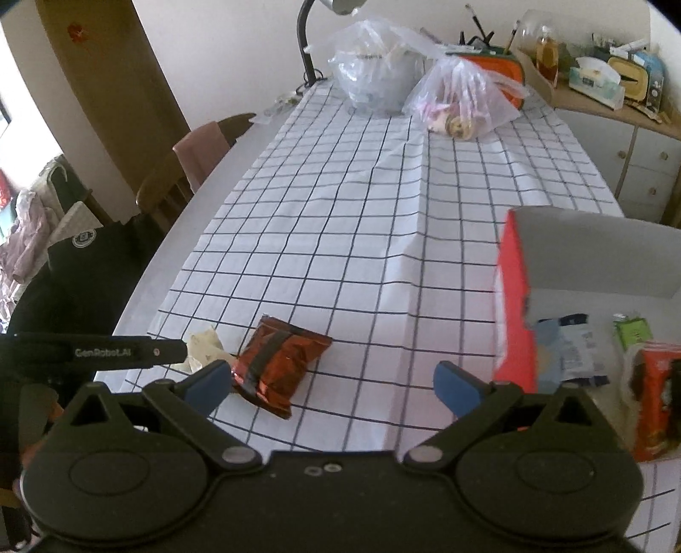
Question: Camera distance of the red foil packet at 278,365?
Answer: 27.5 centimeters

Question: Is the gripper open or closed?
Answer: It is open.

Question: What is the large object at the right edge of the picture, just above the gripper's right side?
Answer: It is an open box with some packets inside.

Question: Report the depth value at the checked cloth at 383,204.
Answer: 43.9 centimeters

Question: In this picture, how far from the camera is the red box at 517,311?
Answer: 20.3 centimeters

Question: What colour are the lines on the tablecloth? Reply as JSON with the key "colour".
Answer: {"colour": "black"}

